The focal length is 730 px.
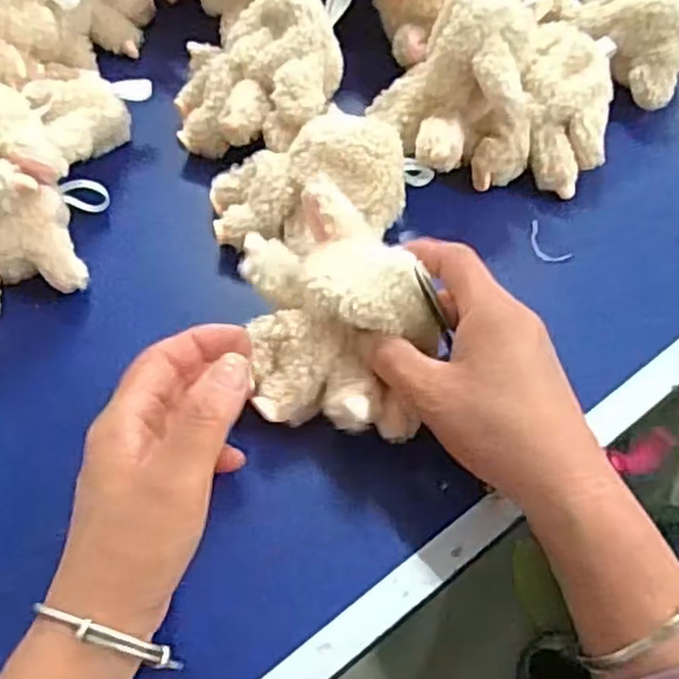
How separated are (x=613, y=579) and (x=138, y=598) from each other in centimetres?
19.1

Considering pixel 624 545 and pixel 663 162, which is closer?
pixel 624 545

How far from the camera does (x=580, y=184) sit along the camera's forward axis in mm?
482

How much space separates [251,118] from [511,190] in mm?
176

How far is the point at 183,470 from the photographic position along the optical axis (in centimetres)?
28.1

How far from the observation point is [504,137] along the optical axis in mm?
464

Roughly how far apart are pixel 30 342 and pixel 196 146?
0.553 feet

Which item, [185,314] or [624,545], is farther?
[185,314]

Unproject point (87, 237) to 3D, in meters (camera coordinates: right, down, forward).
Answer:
(-0.160, -0.065, 0.463)

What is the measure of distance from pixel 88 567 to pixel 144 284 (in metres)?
0.21

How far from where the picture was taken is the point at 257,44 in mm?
481

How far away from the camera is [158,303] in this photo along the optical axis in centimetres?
45.6

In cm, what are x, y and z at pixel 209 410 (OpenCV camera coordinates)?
(-5.2, 2.8, 28.8)

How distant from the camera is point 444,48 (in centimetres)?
43.8

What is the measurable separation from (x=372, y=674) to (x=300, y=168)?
0.60m

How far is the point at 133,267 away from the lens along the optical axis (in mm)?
460

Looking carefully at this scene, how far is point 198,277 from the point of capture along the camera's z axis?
1.542ft

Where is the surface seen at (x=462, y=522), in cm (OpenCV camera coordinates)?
(6.2, 9.2, 36.4)

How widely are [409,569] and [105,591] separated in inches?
5.73

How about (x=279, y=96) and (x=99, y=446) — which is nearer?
(x=99, y=446)

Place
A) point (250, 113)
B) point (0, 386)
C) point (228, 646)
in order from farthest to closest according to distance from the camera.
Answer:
point (250, 113) → point (0, 386) → point (228, 646)

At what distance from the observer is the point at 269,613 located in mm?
348

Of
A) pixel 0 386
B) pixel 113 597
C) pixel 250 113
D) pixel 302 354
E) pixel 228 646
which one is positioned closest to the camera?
pixel 113 597
